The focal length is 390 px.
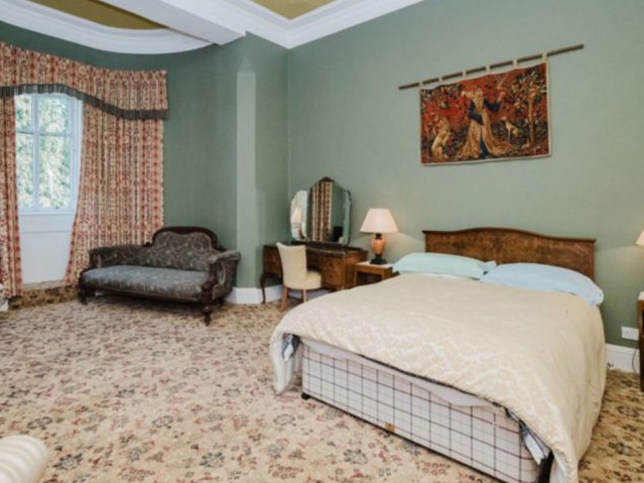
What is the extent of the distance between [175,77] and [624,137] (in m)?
5.22

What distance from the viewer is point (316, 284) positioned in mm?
4417

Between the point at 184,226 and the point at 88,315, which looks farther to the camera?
the point at 184,226

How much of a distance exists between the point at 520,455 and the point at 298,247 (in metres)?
2.82

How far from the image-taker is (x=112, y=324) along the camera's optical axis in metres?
4.01

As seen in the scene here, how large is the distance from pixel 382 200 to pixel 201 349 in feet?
8.04

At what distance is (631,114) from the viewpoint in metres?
3.07

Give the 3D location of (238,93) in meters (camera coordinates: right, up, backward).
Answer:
(-1.06, 1.85, -4.77)

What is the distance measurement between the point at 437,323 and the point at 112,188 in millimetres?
4837

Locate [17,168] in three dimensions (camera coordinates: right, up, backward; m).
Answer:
(-3.87, 0.92, -4.69)

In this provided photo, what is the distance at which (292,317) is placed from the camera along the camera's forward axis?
2461mm

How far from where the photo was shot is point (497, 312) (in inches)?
88.2

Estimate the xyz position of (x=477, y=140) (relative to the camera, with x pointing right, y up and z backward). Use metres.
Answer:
(1.43, 0.94, -3.70)

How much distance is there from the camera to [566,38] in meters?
3.28

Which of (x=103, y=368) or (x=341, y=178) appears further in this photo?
(x=341, y=178)

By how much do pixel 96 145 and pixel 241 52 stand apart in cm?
230

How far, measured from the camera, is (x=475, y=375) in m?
1.76

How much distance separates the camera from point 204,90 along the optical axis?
523cm

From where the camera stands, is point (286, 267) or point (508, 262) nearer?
point (508, 262)

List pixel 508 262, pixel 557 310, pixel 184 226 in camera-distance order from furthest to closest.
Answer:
pixel 184 226, pixel 508 262, pixel 557 310

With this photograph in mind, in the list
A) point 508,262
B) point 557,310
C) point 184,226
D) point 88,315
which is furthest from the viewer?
point 184,226

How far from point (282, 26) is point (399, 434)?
4.80m

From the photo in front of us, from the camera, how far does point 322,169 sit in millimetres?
4907
